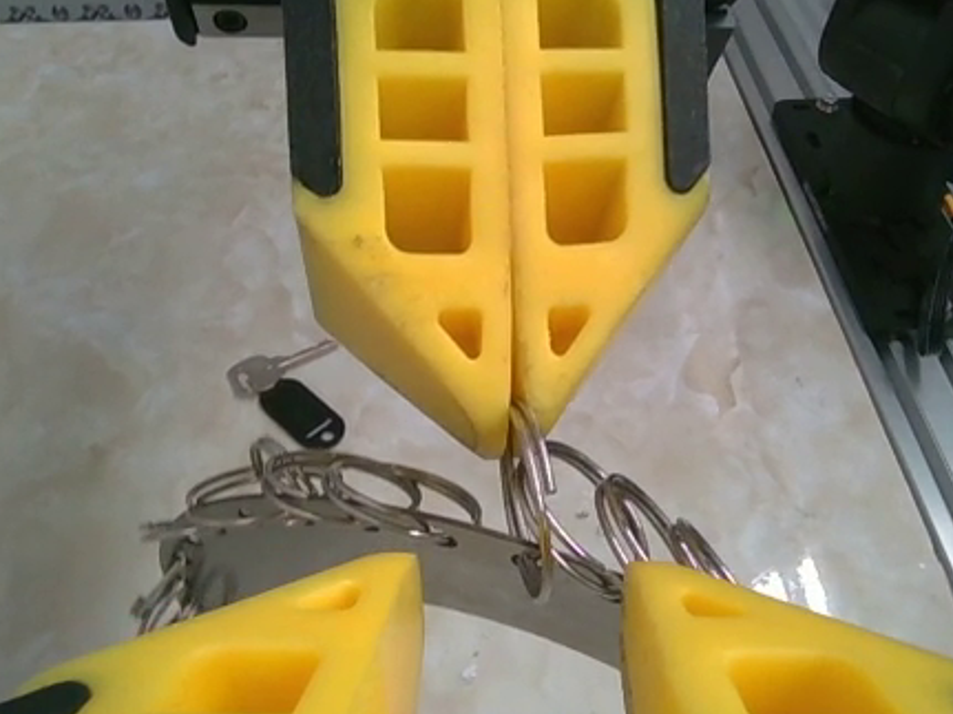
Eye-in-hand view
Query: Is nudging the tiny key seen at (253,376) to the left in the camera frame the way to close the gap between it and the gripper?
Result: No.
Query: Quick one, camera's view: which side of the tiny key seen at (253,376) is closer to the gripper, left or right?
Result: Right.
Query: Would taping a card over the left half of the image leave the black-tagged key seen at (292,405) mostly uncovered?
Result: No.
